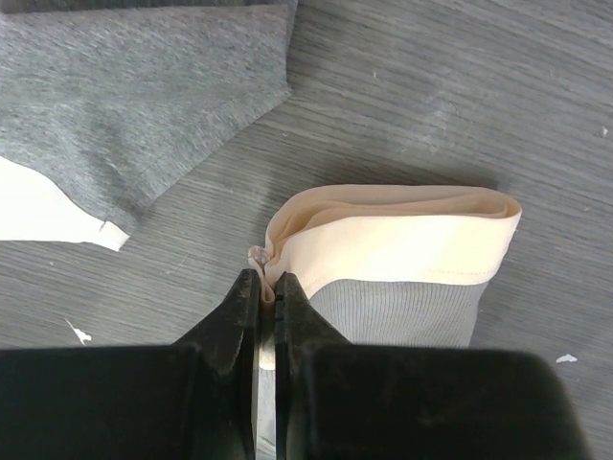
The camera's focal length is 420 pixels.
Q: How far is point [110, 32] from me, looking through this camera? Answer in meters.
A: about 0.115 meters
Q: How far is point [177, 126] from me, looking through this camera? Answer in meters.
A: about 0.172 meters
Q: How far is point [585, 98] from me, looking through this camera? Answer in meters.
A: about 0.169 meters
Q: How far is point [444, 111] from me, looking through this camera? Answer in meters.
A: about 0.172 meters
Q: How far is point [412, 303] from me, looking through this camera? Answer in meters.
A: about 0.209 meters
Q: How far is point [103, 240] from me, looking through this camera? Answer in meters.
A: about 0.185 meters
